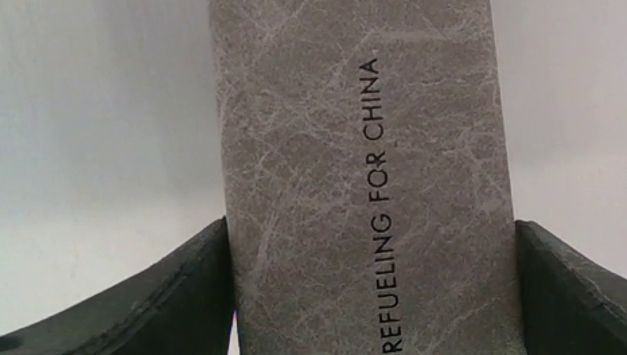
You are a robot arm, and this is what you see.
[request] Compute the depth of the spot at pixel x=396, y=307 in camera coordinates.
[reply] 13.4 cm.
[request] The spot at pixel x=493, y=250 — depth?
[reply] 13.4 cm.
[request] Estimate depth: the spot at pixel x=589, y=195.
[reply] 17.8 cm.
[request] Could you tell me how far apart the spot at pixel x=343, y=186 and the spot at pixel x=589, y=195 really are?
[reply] 9.3 cm.
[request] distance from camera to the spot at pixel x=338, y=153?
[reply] 13.3 cm.
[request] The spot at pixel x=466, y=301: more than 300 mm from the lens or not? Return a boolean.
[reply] False
